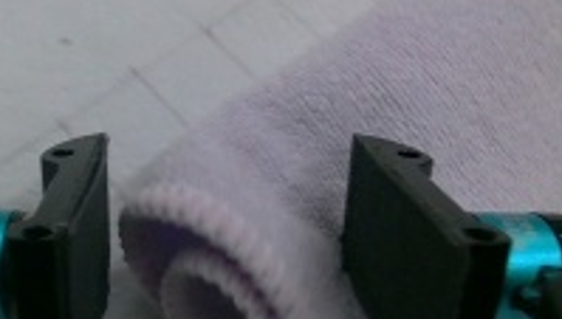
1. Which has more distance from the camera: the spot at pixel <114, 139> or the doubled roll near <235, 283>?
the spot at pixel <114, 139>
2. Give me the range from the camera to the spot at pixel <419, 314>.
about 3.1 in
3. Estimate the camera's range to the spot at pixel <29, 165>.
about 4.4 in
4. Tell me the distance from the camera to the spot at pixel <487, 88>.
about 5.1 in
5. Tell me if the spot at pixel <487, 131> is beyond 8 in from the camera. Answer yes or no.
no
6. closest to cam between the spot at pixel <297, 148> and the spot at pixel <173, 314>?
the spot at pixel <173, 314>
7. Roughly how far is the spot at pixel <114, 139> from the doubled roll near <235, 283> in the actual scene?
about 2.0 in
